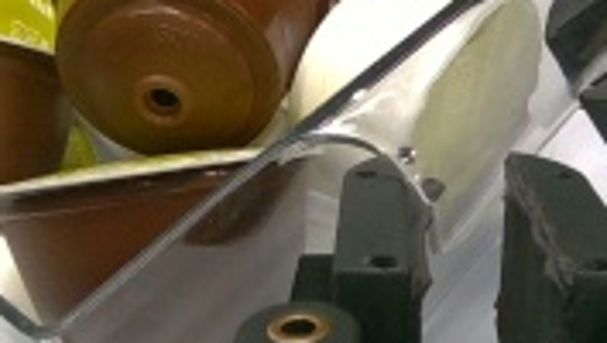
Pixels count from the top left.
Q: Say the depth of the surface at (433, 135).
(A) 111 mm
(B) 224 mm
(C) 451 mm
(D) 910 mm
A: A
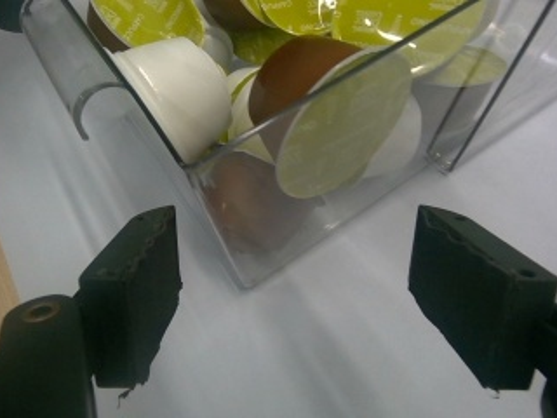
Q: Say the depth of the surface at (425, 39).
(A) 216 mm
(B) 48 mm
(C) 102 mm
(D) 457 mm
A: C
